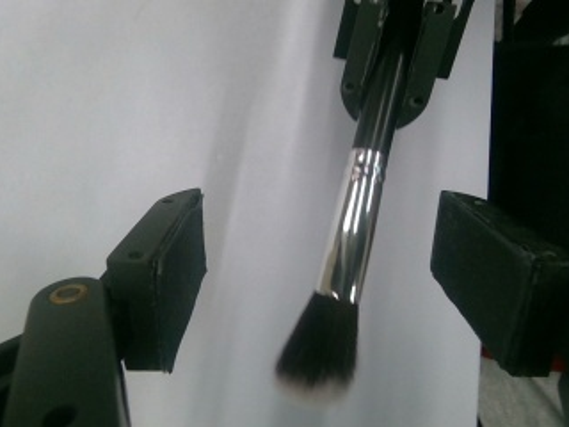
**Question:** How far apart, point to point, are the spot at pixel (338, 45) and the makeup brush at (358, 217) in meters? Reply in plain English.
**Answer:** The distance separating the spot at pixel (338, 45) and the makeup brush at (358, 217) is roughly 0.06 metres.

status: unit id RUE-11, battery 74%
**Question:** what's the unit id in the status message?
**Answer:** RUE-11

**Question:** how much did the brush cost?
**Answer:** can't tell its price from a photo.

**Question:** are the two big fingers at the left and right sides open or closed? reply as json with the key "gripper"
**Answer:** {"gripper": "open"}

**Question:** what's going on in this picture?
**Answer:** a makeup brush with dark bristles and a shiny silver collar is held by a dark gripper at the top, over a white surface, with two dark gripper fingers on the left and right.

